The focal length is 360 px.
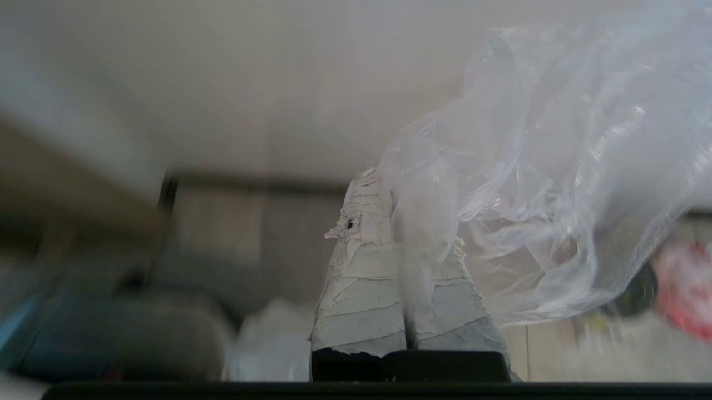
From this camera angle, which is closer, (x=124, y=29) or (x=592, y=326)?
(x=124, y=29)

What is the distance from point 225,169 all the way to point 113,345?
388 millimetres

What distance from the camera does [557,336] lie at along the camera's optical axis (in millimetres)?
784

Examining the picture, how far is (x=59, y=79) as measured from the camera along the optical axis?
19.27 inches

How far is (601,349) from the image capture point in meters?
0.767

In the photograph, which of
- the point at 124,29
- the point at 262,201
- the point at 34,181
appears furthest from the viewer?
the point at 262,201

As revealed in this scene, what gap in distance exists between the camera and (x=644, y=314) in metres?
0.754

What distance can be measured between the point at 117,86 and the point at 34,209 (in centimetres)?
20.8

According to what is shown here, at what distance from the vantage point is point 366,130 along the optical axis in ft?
1.854

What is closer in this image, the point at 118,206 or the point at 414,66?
the point at 414,66

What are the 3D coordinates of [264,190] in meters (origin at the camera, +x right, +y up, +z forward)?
(-0.221, 0.027, 0.872)

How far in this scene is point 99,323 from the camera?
1.727ft

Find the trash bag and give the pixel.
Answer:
(555, 183)

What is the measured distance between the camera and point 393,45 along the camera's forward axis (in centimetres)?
37.5

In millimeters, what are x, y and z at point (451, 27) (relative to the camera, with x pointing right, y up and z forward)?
(93, 169, 347)

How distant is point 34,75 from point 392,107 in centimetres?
48.7

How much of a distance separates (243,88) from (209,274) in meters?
0.500

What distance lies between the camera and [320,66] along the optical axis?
1.372ft
